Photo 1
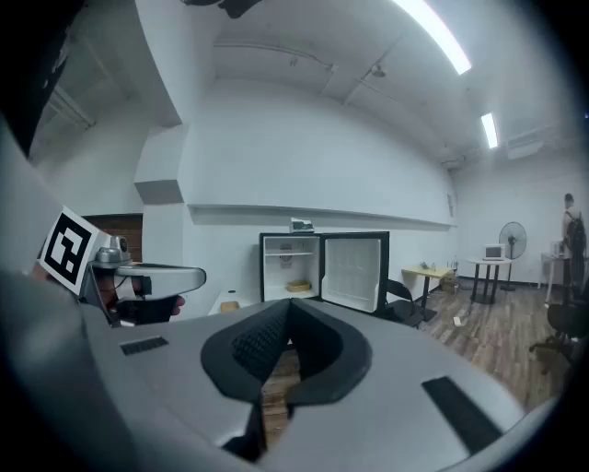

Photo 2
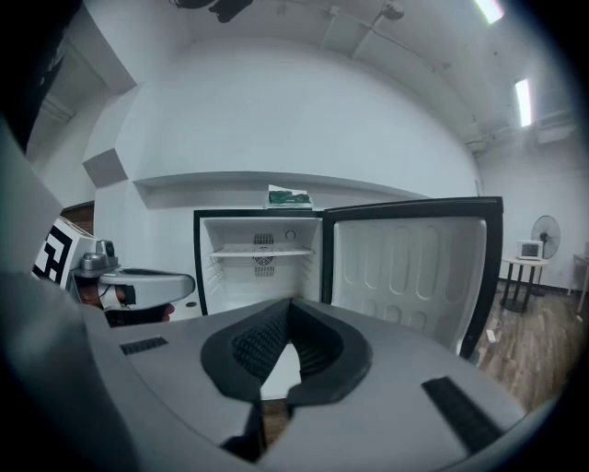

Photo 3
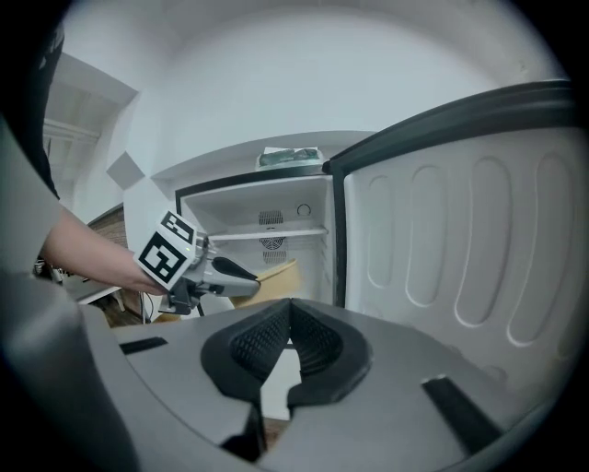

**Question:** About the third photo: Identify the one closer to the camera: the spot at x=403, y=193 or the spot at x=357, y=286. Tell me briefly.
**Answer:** The spot at x=403, y=193 is in front.

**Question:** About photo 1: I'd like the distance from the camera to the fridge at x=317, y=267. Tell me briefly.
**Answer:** Roughly 94.6 cm.

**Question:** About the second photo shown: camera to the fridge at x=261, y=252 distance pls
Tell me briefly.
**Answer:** Somewhere near 47.2 cm.

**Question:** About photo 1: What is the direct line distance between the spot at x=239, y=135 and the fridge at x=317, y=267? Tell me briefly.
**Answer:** 130.5 cm or so.

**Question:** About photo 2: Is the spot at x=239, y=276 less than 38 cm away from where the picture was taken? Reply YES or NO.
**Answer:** NO

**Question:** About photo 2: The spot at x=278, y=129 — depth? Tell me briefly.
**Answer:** Close to 65.9 cm.

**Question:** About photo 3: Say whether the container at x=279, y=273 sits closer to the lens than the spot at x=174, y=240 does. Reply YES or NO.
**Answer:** NO

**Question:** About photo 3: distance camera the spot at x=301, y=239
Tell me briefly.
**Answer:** 49.9 cm.

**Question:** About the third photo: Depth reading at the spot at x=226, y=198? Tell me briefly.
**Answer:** Close to 35.0 cm.

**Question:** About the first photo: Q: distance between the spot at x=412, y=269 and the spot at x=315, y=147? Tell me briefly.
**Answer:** Around 225.5 cm, point to point.

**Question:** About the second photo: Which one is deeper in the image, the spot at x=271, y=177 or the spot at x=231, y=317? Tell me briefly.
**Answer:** Farther: the spot at x=271, y=177

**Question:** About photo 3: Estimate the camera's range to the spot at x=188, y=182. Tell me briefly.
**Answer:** 72.7 cm or so.

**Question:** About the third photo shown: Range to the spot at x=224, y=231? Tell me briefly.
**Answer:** The depth is 48.1 cm.

